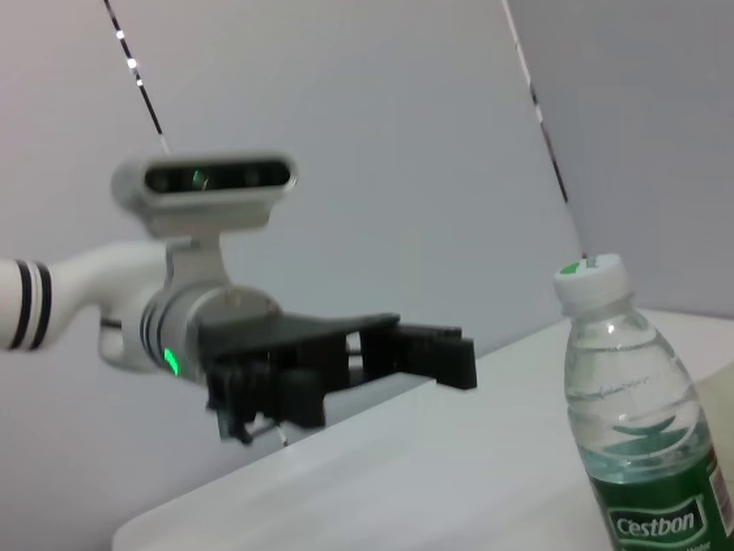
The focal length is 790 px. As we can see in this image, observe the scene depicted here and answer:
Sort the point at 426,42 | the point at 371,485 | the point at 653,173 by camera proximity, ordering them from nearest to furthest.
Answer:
the point at 371,485, the point at 653,173, the point at 426,42

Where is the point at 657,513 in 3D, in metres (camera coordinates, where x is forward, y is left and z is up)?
(0.352, -0.130, -0.106)

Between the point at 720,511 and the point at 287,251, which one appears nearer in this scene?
the point at 720,511

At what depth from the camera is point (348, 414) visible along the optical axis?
2.916 ft

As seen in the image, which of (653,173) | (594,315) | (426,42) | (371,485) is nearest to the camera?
(594,315)

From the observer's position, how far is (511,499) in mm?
555

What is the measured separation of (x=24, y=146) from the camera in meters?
0.80

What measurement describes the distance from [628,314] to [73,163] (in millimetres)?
625

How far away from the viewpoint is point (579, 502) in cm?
51.8

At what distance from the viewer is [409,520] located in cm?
57.9

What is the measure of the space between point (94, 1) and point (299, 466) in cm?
50.4

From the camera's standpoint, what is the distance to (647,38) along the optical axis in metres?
0.71

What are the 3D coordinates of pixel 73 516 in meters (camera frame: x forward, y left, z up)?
(0.825, 0.303, -0.250)

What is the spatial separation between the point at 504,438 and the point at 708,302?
26.0 cm

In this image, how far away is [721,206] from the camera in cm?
70.2

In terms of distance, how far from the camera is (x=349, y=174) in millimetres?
873

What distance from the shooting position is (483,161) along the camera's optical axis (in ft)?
2.97

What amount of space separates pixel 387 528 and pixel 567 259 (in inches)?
18.40

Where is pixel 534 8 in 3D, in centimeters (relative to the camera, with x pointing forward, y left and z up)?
(84.2, -17.7, 28.1)

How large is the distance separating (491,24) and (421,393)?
16.51 inches

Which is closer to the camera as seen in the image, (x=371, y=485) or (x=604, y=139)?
(x=371, y=485)

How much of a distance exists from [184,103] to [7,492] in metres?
0.43

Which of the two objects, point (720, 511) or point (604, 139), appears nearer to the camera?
point (720, 511)
